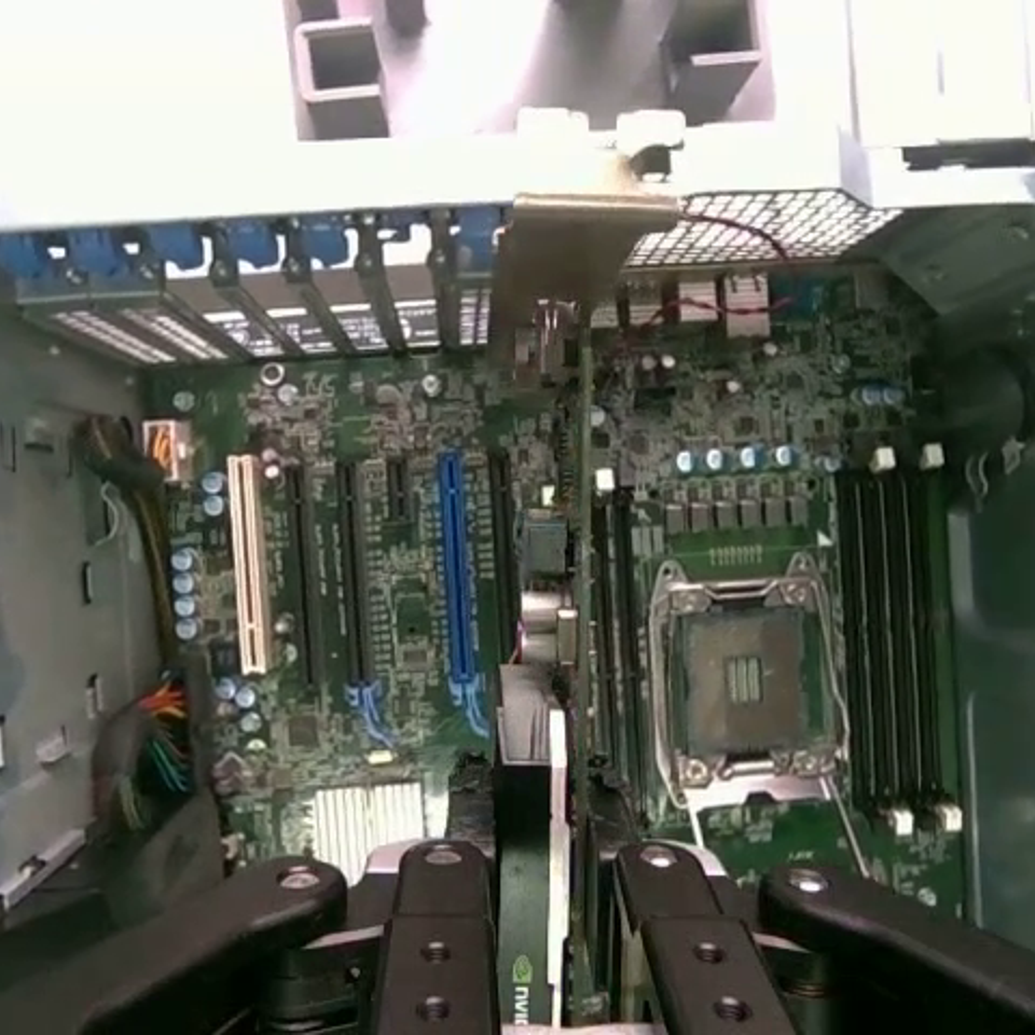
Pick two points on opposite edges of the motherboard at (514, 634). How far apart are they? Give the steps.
True size ≈ 30.5 cm
Edges: (213, 669), (945, 586)
Size in the image = √((945 - 213)² + (669 - 586)²) = 737 px
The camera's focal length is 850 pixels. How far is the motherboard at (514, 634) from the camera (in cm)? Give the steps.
Distance = focal length · true size / size in the image = 850 · 30.5 / 737 = 35.2 cm
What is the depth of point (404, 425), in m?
0.348
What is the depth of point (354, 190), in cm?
19.6
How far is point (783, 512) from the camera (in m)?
0.352
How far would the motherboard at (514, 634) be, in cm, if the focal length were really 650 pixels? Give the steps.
Distance = focal length · true size / size in the image = 650 · 30.5 / 737 = 26.9 cm
